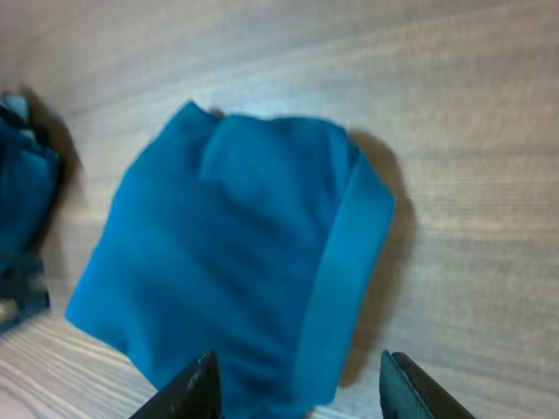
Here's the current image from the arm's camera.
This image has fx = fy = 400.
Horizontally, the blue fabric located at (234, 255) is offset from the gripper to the left.
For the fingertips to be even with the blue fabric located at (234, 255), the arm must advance 18 centimeters.
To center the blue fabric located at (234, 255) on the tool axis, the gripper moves 6 centimeters to the left and 7 centimeters down.
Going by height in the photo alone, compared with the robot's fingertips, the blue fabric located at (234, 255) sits higher.
